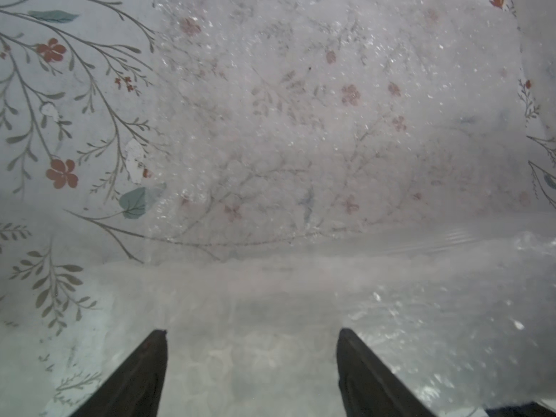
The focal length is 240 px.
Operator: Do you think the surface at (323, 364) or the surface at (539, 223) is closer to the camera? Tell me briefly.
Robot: That's the surface at (323, 364).
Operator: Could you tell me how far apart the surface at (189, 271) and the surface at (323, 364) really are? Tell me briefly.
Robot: Looks like 10.8 centimetres.
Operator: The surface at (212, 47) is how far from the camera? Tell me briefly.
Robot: Estimated at 16.8 centimetres.
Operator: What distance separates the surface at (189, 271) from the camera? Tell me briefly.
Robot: 15.3 centimetres from the camera.
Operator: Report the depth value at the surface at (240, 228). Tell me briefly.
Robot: The surface at (240, 228) sits about 16.3 centimetres away.
